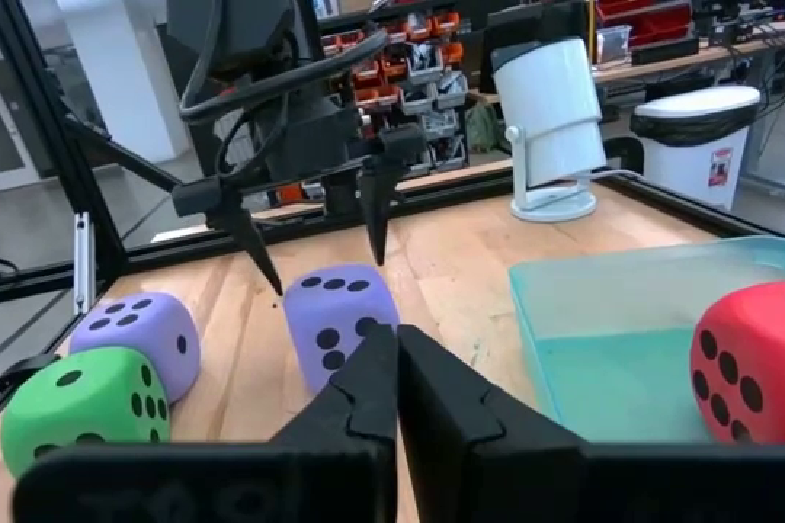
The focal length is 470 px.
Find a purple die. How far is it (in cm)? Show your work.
Location: (146, 324)
Opposite edges: (94, 311), (199, 363)
Apparent size = √((199 − 94)² + (363 − 311)²) = 117 px
Real size ≈ 9.7 cm
Depth = focal length × real size ÷ apparent size = 470 × 9.7 ÷ 117 = 39.0 cm
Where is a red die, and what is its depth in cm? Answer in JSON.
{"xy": [749, 350], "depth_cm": 21.5}
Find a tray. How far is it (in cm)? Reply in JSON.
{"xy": [611, 307], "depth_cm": 35.8}
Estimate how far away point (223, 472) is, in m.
0.03
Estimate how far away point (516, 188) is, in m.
0.58
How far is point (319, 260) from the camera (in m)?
0.60
